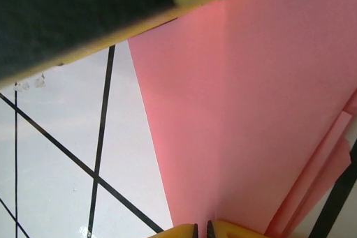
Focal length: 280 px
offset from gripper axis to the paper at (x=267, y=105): right: 1 inch, up: 2 inches
